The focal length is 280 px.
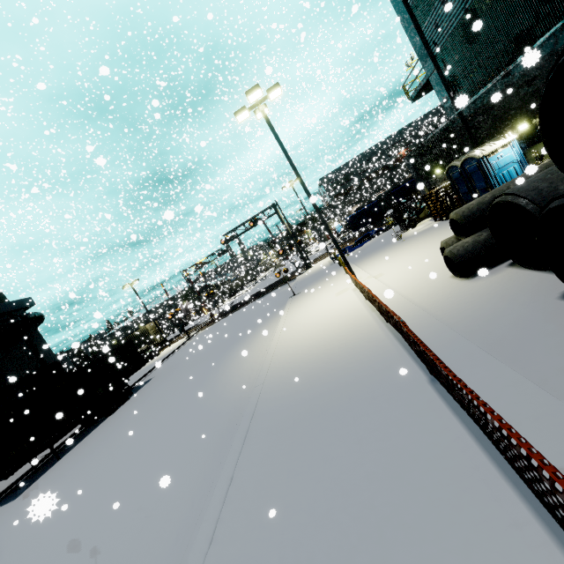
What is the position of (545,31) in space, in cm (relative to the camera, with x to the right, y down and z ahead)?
(869, -829, 932)

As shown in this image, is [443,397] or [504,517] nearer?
[504,517]

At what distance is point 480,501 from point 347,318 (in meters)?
7.25

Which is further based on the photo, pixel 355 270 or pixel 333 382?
pixel 355 270

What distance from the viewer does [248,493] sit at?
15.2 ft

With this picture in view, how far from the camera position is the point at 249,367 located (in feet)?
38.8

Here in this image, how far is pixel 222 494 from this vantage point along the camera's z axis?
4914 mm

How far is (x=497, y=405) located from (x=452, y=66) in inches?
658

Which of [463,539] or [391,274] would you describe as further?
[391,274]

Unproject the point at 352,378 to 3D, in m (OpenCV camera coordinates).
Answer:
(1.55, 2.11, 6.18)

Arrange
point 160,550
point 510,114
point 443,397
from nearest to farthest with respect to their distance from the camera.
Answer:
point 443,397, point 160,550, point 510,114

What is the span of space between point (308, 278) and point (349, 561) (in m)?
23.5

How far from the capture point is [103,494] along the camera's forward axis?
8141mm

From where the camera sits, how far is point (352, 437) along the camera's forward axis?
14.9 feet

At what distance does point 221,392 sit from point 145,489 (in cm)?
395

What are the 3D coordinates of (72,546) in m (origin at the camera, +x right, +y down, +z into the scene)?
(-4.84, 6.12, 6.52)

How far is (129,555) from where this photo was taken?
5230 mm

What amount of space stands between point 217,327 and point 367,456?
28882mm

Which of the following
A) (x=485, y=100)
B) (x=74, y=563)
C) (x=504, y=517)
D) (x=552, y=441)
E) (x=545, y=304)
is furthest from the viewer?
(x=485, y=100)

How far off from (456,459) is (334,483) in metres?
1.62

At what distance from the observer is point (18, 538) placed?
8508 mm

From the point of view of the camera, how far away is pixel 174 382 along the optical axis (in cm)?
1703

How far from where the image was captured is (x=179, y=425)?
1000 centimetres
